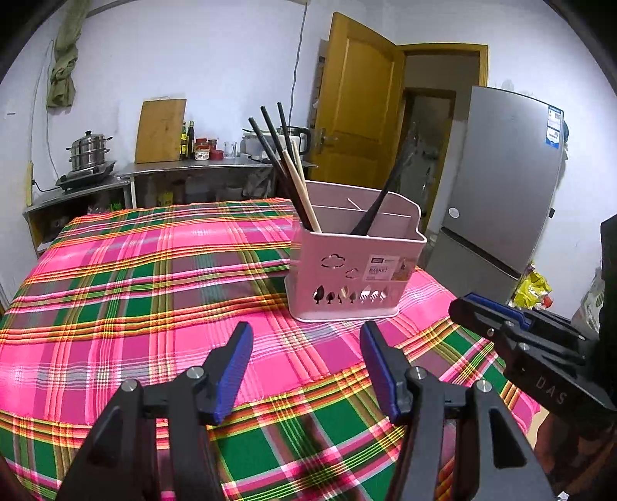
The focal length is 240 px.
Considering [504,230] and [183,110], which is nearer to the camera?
[504,230]

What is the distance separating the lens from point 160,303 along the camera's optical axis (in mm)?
248

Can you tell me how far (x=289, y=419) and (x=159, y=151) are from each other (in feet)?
5.256

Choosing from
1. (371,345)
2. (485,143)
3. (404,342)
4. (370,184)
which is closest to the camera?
(371,345)

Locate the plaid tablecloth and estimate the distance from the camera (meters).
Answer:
(135,289), 0.257 meters

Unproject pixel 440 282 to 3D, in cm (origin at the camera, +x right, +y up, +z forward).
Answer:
(68.4, -8.9, 105.7)

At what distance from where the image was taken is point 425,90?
7.116 feet

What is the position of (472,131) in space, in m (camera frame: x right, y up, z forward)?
(0.761, 0.607, 0.746)

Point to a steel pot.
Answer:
(89,150)

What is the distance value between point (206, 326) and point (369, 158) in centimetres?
184.2

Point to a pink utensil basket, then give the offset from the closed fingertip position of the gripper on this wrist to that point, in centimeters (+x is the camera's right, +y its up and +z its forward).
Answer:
[355, 270], offset (5.3, 2.9, 11.3)

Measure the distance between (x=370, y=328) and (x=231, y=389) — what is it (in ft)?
0.224

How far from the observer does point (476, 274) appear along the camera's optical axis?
875 millimetres

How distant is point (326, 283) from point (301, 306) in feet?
0.135

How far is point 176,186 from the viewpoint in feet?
4.289

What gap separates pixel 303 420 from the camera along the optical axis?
16.2cm

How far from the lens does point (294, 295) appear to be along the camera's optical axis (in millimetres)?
267

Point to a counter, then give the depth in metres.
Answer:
(185, 166), 1.066 metres

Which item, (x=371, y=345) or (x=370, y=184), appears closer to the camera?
(x=371, y=345)

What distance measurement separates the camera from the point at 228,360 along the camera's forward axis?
0.086 m

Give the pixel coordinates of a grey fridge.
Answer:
(505, 185)

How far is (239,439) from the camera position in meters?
0.139
